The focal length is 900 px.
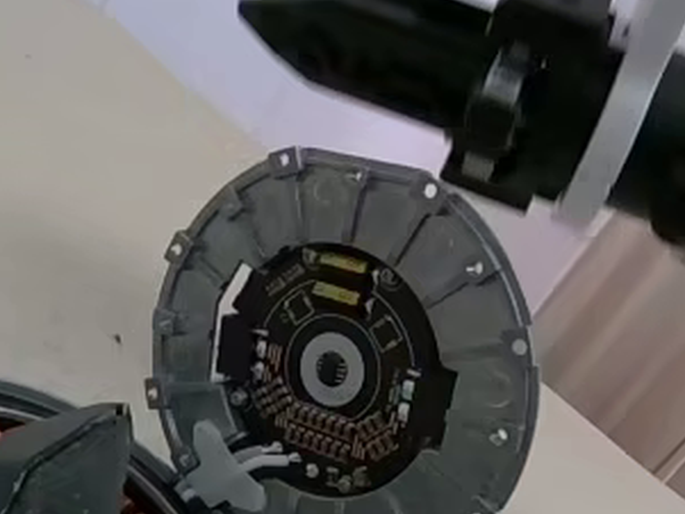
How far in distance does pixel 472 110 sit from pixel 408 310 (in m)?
0.08

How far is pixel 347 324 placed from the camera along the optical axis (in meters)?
0.17

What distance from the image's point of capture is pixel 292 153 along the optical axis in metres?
0.17

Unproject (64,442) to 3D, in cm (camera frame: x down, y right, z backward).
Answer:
(1.8, -2.6, -8.3)

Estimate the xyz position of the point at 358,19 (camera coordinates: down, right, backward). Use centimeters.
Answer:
(-6.3, 0.4, -24.5)

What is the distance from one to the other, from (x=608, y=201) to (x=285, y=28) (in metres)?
0.10

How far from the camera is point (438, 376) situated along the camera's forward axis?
0.17m

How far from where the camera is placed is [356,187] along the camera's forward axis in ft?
0.55

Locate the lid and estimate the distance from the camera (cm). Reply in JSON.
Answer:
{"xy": [349, 369], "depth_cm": 17.3}

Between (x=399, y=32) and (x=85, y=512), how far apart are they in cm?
18.5

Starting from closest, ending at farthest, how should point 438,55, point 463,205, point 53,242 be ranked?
point 463,205, point 438,55, point 53,242

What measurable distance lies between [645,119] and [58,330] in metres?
0.19

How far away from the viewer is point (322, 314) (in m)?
0.17

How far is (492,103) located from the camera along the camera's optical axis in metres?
0.22

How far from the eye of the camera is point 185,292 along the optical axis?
183mm

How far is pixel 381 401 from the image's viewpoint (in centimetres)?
17.1

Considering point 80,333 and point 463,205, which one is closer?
point 463,205

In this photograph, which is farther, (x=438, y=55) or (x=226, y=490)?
(x=438, y=55)
